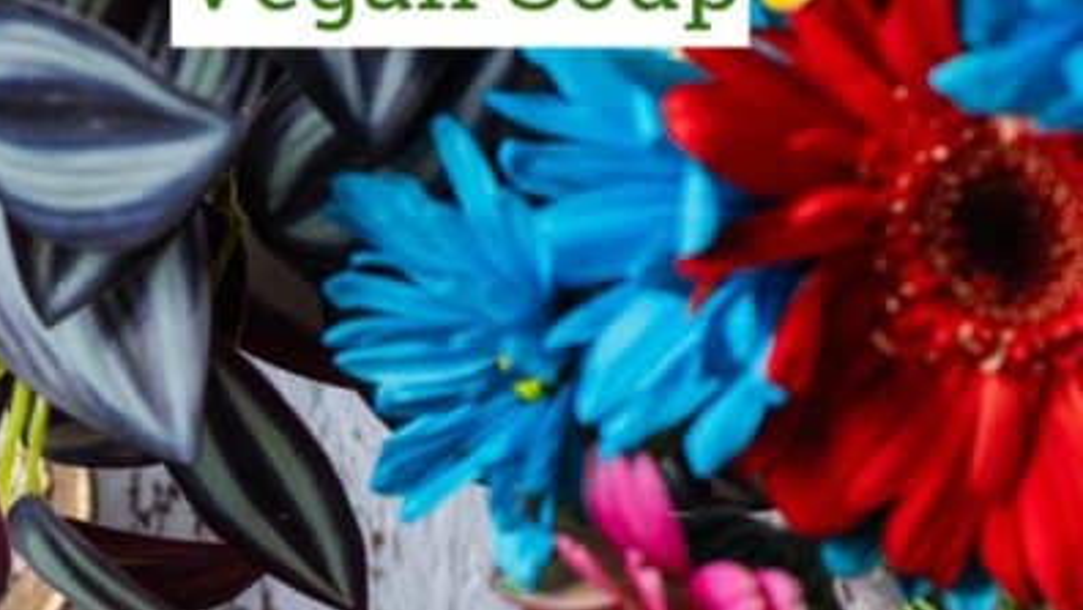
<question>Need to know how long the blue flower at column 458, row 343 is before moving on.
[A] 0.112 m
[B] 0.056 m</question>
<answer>B</answer>
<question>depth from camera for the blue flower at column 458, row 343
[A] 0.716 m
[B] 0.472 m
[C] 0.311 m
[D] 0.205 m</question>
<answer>B</answer>
